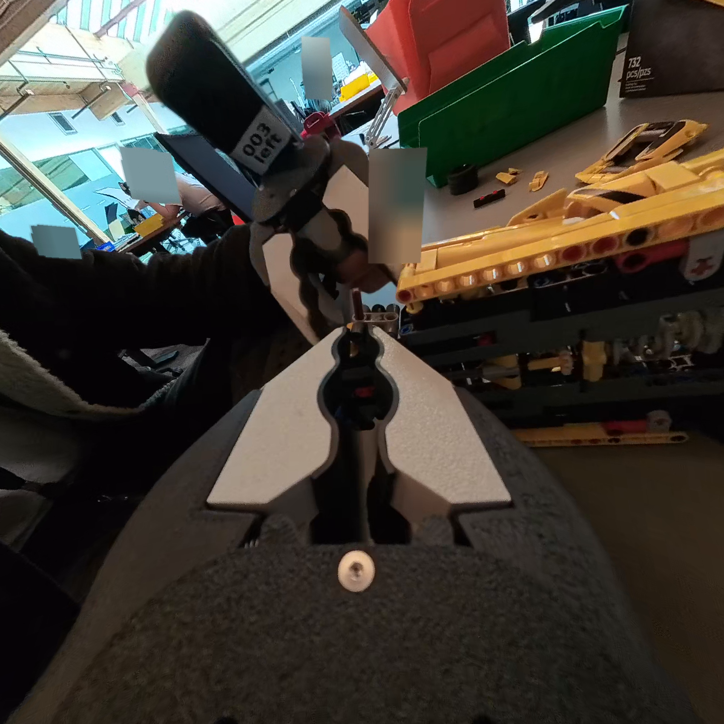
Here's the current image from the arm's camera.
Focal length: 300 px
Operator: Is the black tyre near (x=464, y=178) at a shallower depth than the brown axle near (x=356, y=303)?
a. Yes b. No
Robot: b
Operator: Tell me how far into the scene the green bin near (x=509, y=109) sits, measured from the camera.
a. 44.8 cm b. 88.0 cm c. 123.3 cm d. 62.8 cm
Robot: a
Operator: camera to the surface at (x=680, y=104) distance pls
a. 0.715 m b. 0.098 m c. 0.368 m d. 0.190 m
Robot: c
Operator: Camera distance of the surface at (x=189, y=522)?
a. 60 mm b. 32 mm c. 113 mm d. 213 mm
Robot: a
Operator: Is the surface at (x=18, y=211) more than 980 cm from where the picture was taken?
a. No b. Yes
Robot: a
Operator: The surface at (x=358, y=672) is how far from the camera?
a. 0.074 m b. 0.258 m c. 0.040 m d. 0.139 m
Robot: c
